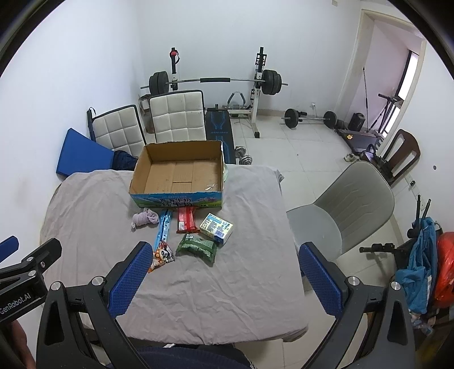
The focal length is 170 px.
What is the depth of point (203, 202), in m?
0.596
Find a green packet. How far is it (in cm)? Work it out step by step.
Pixel: (205, 249)
Opposite edges: (180, 242), (216, 252)
Size in the image = sqrt((216 - 180)^2 + (252 - 242)^2) = 37 px
True size ≈ 12.1 cm
Distance = focal length * true size / size in the image = 170 * 12.1 / 37 = 55.6 cm
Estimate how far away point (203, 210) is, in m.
0.626
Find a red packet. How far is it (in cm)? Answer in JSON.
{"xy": [186, 224], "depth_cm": 57.3}
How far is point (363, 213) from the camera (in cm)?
70.7
